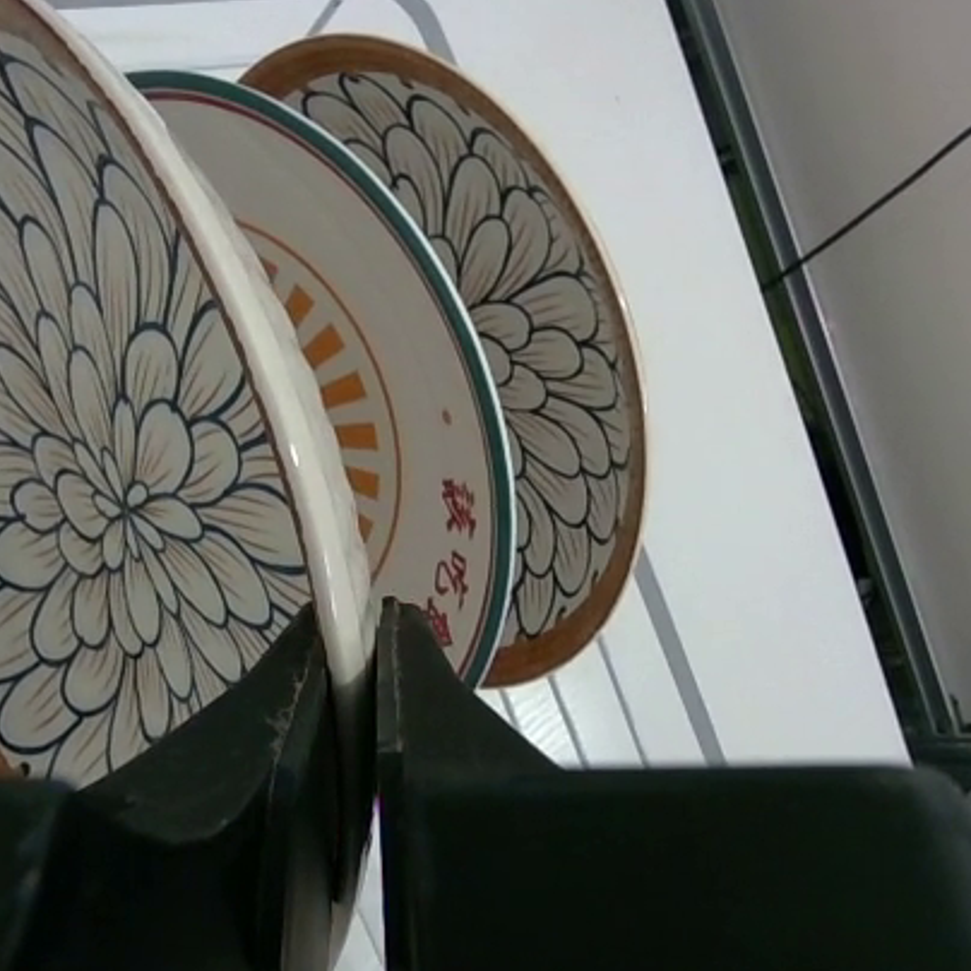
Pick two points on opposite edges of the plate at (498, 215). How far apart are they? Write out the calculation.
Real span ≈ 16.7 cm
Edges: (373, 40), (607, 619)
Span in the image = √((607 - 373)² + (619 - 40)²) = 624 px
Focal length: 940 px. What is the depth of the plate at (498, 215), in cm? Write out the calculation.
Depth = focal length · real span / span in the image = 940 · 16.7 / 624 = 25.2 cm
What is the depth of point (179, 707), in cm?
18.9
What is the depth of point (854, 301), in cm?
85.2
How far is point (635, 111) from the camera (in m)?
0.625
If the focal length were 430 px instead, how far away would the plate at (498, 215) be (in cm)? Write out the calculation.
Depth = focal length · real span / span in the image = 430 · 16.7 / 624 = 11.5 cm
